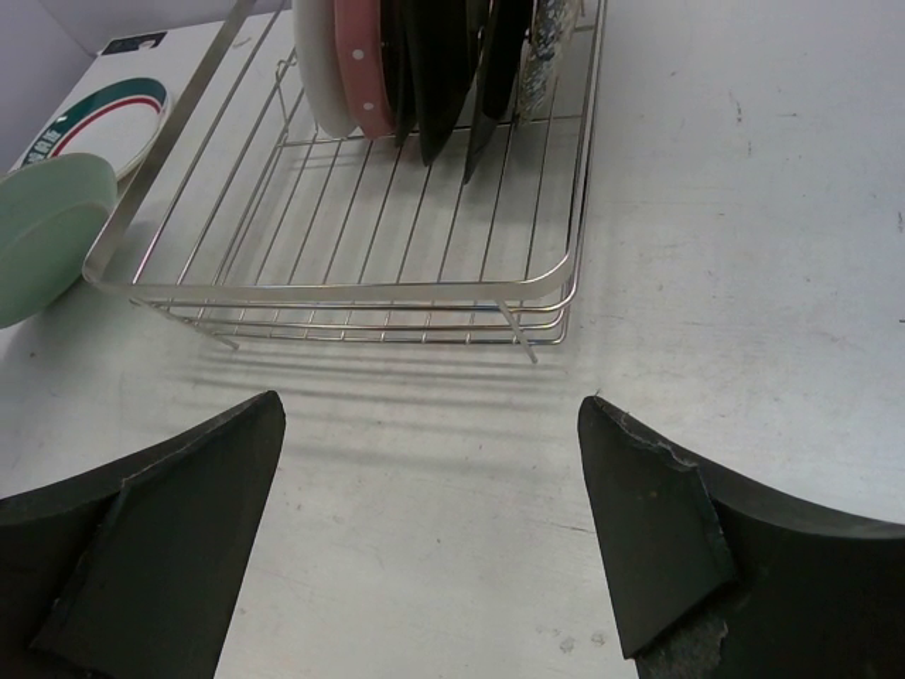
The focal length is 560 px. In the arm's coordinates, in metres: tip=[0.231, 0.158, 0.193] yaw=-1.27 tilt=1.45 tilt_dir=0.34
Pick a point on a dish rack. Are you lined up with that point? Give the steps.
Dish rack: at (290, 232)
Spot straight below the gripper: (542, 548)
Offset right in the image ≈ -0.195 m
Offset up in the image ≈ 0.270 m
Image right, in the arm's axes = (cos(yaw), sin(yaw)) = (cos(-1.27), sin(-1.27)) = (0.296, -0.955)
Image up, in the arm's axes = (-sin(yaw), cos(yaw)) = (0.955, 0.296)
Move = offset right * image right + offset up * image up = -0.195 * (0.296, -0.955) + 0.270 * (0.955, 0.296) = (0.200, 0.266) m
Goal = tip + move = (0.231, 0.158) + (0.200, 0.266) = (0.431, 0.424) m
Distance to move = sqrt(0.200^2 + 0.266^2) = 0.333 m
Lined up (within 0.02 m)? 0.333 >= 0.02, so no
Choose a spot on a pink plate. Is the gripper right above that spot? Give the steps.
Pink plate: at (359, 62)
Spot straight below the gripper: (542, 548)
Offset right in the image ≈ -0.076 m
Offset up in the image ≈ 0.283 m
Image right, in the arm's axes = (cos(yaw), sin(yaw)) = (cos(-1.27), sin(-1.27)) = (0.296, -0.955)
Image up, in the arm's axes = (-sin(yaw), cos(yaw)) = (0.955, 0.296)
Move = offset right * image right + offset up * image up = -0.076 * (0.296, -0.955) + 0.283 * (0.955, 0.296) = (0.248, 0.156) m
Goal = tip + move = (0.231, 0.158) + (0.248, 0.156) = (0.479, 0.314) m
Distance to move = sqrt(0.248^2 + 0.156^2) = 0.293 m
Lined up (within 0.02 m)? 0.293 >= 0.02, so no
